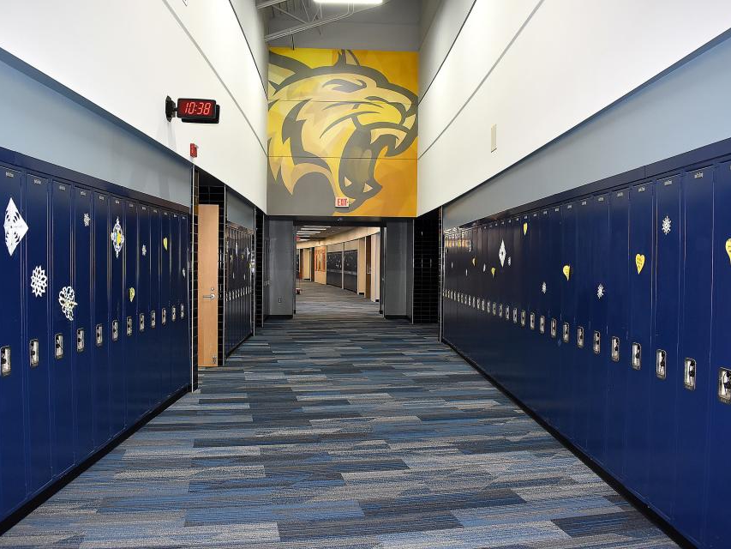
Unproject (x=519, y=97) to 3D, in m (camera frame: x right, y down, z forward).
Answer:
(1.47, -1.69, 5.61)

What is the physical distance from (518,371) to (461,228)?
325 centimetres

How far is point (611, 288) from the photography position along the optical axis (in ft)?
12.4

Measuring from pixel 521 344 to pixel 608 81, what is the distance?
2.73m

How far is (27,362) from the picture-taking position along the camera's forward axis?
3.07 metres

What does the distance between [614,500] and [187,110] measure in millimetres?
4375

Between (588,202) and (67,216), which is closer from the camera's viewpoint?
(67,216)

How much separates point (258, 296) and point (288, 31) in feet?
17.6

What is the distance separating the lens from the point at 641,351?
3.38 m

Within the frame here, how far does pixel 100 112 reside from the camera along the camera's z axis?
380cm

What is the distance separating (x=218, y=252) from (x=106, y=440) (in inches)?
149

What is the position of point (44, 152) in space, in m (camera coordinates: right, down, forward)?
(-1.80, -0.68, 3.25)

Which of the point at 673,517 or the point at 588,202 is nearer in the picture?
the point at 673,517

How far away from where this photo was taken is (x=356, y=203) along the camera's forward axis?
12.3 m

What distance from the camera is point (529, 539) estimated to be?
2.99 metres

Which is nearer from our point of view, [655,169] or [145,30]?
[655,169]

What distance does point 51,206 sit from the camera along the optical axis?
325 cm

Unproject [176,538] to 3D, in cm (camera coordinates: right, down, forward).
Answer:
(-96, 133, 294)

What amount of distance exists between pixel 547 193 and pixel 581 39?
134cm

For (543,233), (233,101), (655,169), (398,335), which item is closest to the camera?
(655,169)

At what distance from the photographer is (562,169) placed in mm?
4755

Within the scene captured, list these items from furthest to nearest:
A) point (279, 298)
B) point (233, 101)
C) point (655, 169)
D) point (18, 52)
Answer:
1. point (279, 298)
2. point (233, 101)
3. point (655, 169)
4. point (18, 52)

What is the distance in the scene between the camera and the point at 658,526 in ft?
10.3
